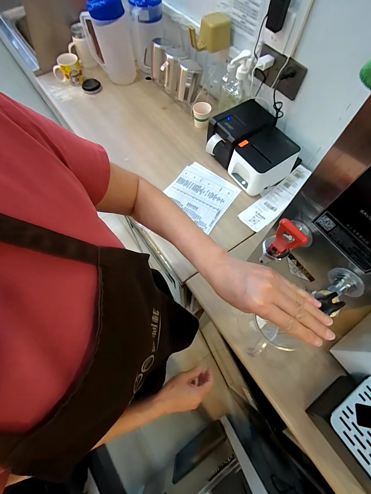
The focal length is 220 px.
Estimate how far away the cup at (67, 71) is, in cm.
97.2
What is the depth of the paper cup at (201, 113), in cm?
87.6
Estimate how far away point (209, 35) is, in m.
0.709
